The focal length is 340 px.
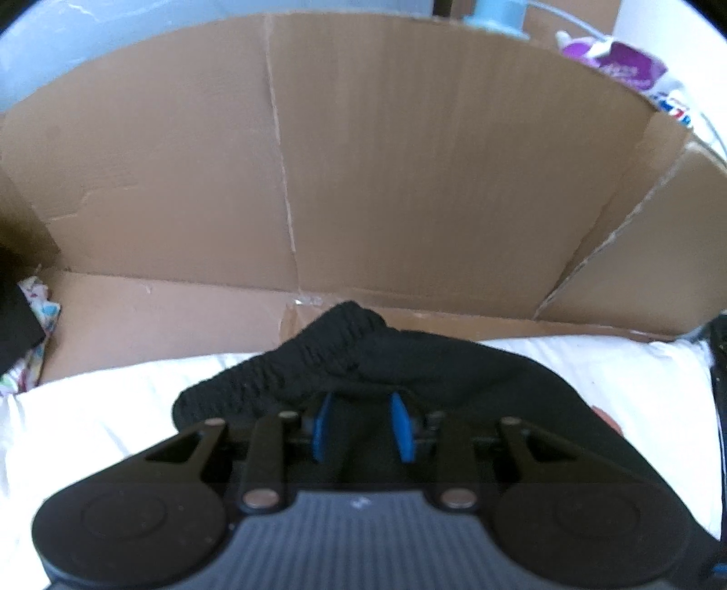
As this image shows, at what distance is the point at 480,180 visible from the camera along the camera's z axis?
0.168m

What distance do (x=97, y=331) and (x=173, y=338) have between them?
3.95 inches

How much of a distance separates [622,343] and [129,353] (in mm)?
465

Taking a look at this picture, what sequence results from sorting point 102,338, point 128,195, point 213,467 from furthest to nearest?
point 102,338
point 128,195
point 213,467

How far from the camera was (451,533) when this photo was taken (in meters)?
0.047

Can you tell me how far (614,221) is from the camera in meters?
0.157

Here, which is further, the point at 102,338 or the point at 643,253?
the point at 102,338

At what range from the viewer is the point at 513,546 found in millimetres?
44

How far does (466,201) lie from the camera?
0.595 ft

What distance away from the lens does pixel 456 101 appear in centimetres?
13.3

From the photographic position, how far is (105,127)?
14.1cm

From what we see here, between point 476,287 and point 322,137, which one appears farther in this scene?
point 476,287

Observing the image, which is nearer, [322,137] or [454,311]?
[322,137]

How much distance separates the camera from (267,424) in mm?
87

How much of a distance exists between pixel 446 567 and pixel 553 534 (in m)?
0.024

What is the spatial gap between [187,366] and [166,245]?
4.14 inches

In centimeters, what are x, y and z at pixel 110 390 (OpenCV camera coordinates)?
(-19.8, 5.7, 20.5)

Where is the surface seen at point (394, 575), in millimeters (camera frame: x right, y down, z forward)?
(5, 38, 38)

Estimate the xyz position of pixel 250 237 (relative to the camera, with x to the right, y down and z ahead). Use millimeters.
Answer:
(-81, -58, 230)

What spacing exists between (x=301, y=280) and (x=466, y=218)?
0.456 ft

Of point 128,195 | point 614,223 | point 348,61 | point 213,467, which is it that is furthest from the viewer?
point 128,195

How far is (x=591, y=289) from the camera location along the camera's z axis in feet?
0.717

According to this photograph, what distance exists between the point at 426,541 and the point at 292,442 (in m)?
0.048
